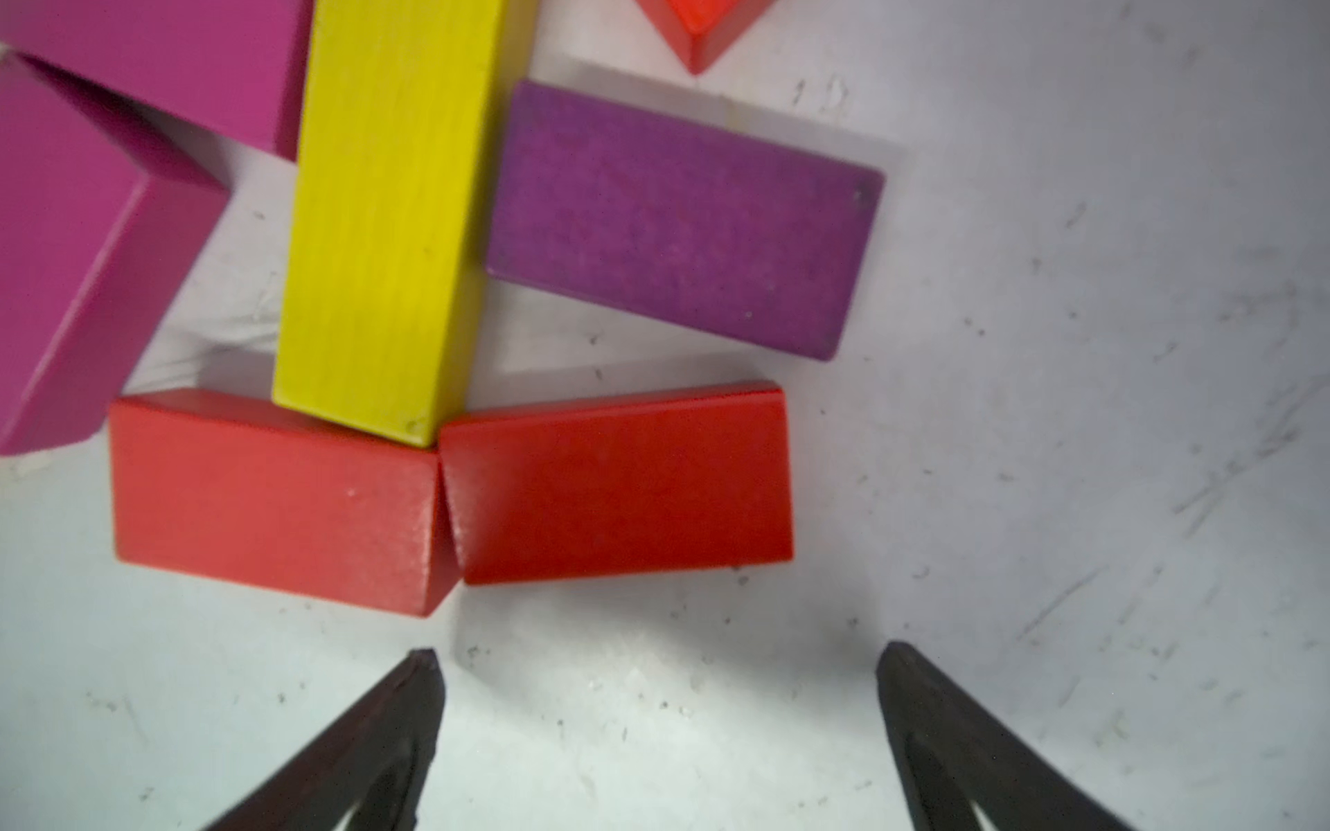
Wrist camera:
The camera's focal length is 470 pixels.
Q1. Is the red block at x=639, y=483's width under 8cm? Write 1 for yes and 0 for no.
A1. 1

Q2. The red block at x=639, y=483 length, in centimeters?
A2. I'd put the red block at x=639, y=483 at 6.3cm.

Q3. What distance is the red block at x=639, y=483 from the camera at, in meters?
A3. About 0.085m.

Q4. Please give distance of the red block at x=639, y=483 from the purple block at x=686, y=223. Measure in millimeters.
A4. Around 42mm, point to point.

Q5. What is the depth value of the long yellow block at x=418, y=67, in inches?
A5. Somewhere near 2.9in.

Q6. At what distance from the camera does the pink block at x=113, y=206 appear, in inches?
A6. Maybe 3.1in.

